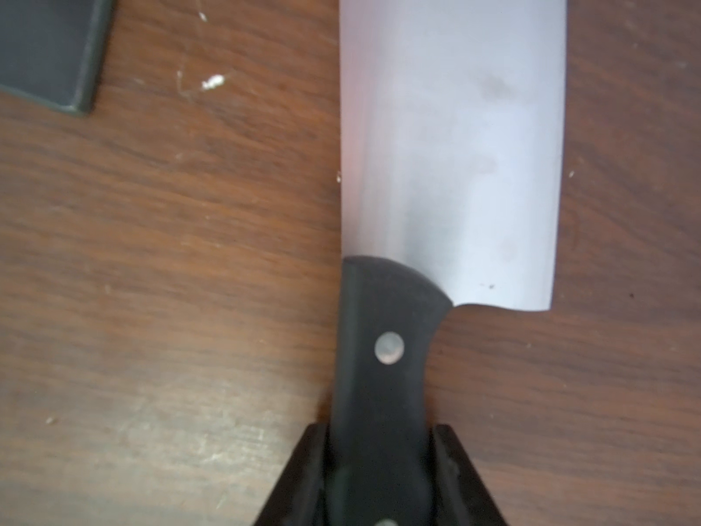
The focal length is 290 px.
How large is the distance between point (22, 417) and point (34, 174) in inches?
2.64

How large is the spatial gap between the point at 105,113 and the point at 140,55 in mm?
18

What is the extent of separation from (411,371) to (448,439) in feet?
0.066

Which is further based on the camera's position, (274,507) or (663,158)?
(663,158)

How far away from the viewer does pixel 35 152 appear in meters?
0.088

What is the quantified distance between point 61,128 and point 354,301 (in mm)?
94

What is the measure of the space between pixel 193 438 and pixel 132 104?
0.095 m

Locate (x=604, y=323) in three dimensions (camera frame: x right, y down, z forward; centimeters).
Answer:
(8.8, 2.0, 9.7)

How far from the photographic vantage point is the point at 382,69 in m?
0.087

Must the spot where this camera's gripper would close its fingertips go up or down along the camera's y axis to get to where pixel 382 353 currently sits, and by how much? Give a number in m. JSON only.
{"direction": "up", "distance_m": 0.029}

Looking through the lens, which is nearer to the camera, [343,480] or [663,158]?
[343,480]

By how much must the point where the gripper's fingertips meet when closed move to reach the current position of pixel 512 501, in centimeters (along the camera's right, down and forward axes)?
(5.1, 2.8, 0.5)

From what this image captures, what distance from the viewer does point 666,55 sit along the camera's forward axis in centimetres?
9.1

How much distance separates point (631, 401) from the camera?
0.326 feet

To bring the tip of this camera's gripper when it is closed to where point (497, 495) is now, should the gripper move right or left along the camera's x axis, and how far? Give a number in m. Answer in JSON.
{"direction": "right", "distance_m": 0.045}

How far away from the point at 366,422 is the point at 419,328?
27 millimetres

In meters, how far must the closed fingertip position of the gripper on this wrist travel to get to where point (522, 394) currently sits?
0.053

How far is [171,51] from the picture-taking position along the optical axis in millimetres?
87

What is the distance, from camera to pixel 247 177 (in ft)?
0.295

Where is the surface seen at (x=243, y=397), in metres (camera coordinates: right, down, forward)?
(-0.033, 0.039, 0.094)

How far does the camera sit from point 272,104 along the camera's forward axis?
0.089 metres

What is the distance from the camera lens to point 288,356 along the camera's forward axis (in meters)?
0.093

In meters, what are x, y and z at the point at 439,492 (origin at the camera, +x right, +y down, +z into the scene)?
(0.021, 0.050, 0.067)

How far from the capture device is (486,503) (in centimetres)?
5.8
